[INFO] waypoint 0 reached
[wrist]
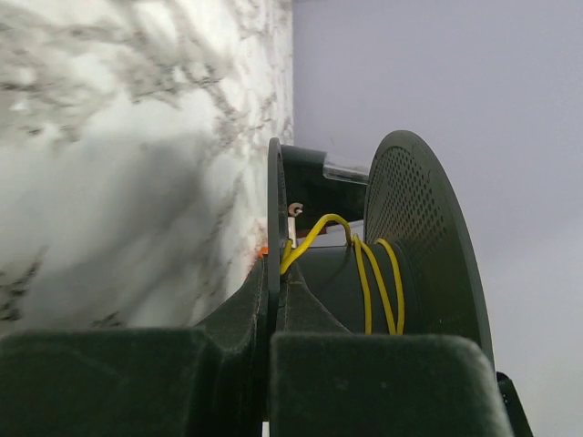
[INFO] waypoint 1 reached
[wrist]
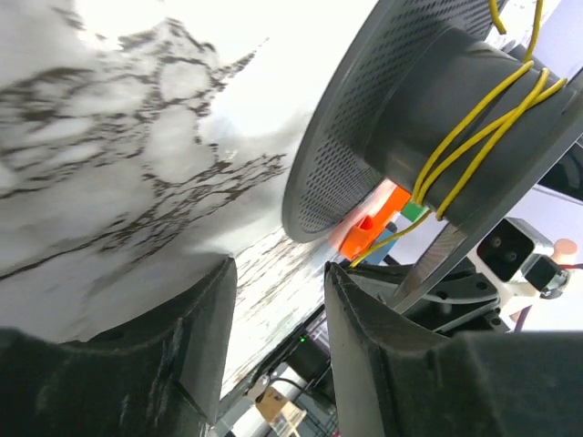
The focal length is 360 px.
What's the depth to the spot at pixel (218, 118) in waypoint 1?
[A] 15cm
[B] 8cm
[B] 8cm
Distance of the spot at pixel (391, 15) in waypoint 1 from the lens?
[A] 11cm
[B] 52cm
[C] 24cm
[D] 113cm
[A] 11cm
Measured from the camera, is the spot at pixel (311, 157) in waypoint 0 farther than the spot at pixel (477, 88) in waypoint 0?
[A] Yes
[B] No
[B] No
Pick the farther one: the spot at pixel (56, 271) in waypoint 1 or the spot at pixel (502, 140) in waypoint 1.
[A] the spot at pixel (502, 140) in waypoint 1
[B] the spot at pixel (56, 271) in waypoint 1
[A] the spot at pixel (502, 140) in waypoint 1
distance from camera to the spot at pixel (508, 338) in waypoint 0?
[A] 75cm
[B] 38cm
[A] 75cm
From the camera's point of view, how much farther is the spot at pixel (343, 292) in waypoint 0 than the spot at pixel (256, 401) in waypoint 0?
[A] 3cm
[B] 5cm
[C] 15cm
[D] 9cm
[D] 9cm
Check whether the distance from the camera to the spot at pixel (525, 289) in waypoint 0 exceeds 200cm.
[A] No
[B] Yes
[A] No
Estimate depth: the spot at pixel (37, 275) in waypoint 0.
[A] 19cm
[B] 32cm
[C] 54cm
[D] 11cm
[D] 11cm
